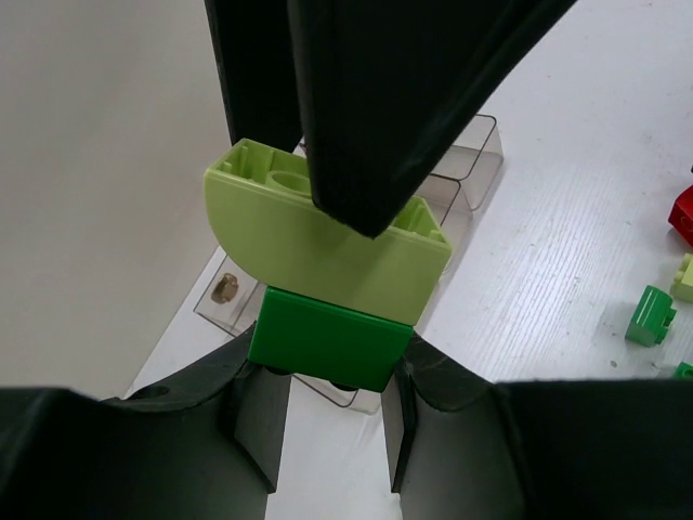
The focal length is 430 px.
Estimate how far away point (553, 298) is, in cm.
38.1
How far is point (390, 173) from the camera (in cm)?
5.8
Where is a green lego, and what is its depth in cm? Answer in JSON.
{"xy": [309, 336], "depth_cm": 9.0}
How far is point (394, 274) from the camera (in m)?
0.08
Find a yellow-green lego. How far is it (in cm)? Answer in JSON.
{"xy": [267, 226], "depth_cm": 7.8}
